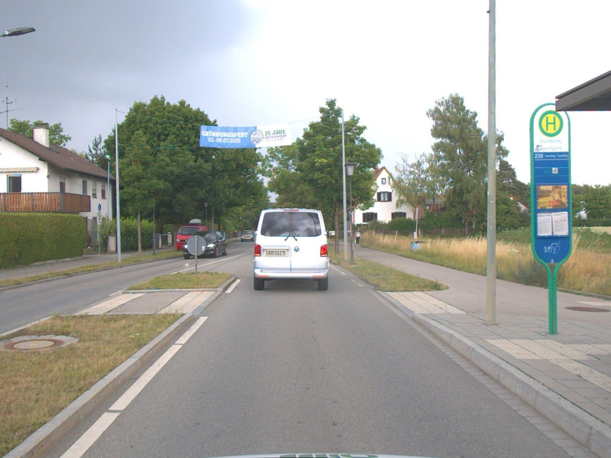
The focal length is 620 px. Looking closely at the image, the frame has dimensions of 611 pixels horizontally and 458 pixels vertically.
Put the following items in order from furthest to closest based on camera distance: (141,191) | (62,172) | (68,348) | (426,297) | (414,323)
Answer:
(62,172) > (141,191) > (426,297) > (414,323) > (68,348)

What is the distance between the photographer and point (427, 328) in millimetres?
9655

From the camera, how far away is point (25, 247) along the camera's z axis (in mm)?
24983

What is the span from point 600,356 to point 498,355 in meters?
1.10

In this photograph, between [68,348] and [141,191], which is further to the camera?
[141,191]

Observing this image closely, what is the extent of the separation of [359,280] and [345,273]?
236 centimetres

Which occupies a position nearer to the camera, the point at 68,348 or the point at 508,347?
the point at 508,347

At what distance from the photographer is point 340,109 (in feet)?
111

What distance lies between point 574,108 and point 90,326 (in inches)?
283

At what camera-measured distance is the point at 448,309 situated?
11.4m

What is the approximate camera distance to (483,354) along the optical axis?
6.96 m

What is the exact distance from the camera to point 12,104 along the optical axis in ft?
156

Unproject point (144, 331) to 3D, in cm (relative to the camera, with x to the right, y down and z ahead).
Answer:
(-228, 139, 870)

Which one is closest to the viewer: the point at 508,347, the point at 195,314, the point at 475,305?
the point at 508,347

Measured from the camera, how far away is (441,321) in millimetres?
9382

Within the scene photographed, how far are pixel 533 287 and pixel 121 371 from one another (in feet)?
43.5

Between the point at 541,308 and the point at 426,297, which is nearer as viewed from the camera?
the point at 541,308

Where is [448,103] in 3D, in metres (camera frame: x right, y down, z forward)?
(18.22, -15.29, 78.83)

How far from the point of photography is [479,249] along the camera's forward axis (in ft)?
80.6

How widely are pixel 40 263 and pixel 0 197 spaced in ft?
54.5

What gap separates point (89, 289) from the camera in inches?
655

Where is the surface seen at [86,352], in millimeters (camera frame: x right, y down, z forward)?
(-2632, 1414, 7369)

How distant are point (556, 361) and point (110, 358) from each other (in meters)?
4.80
